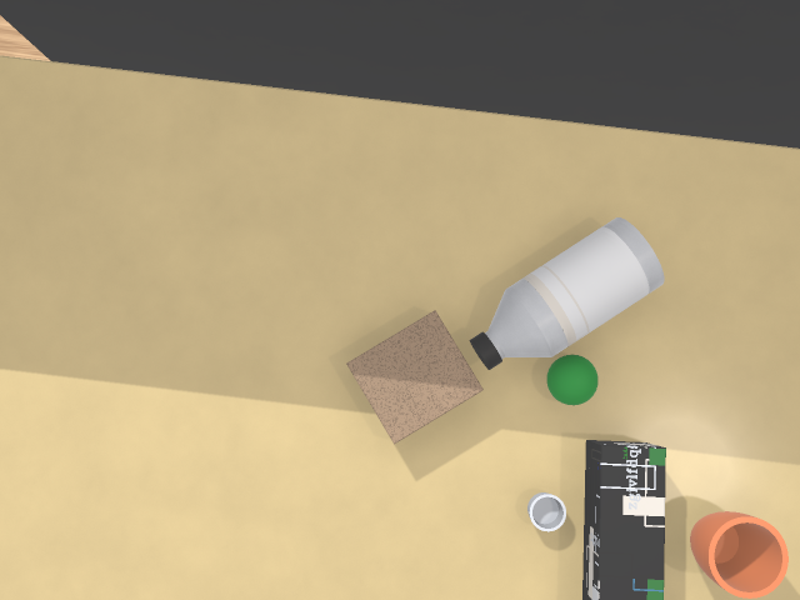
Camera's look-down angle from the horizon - 85 deg
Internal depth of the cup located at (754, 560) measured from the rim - 6.5 centimetres
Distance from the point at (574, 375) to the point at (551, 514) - 12.4 centimetres
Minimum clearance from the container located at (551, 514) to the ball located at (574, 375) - 7.6 centimetres
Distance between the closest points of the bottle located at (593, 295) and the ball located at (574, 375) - 0.6 centimetres
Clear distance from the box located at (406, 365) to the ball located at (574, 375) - 5.6 centimetres
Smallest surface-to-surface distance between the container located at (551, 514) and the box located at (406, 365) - 10.0 centimetres
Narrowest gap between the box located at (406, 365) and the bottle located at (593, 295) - 1.2 centimetres
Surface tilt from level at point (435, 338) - 0 deg
